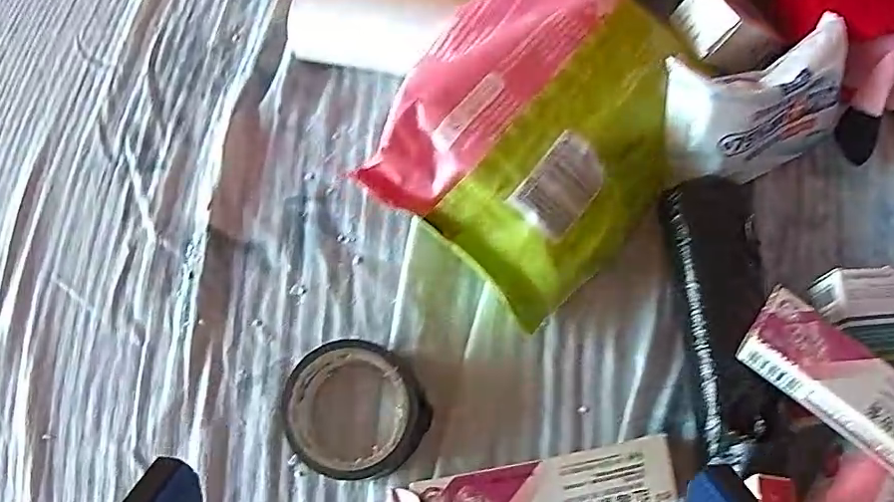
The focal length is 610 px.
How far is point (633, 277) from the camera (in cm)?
25.8
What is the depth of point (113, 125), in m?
0.302
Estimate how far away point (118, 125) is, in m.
0.302
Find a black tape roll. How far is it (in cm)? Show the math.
Pixel: (298, 403)
Opposite edges: (316, 349), (388, 473)
Size in the image = √((388 − 316)² + (473 − 349)²) = 143 px
True size ≈ 5.6 cm
Depth = focal length × true size ÷ size in the image = 610 × 5.6 ÷ 143 = 23.9 cm
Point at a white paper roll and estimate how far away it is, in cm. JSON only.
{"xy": [376, 26], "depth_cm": 26.3}
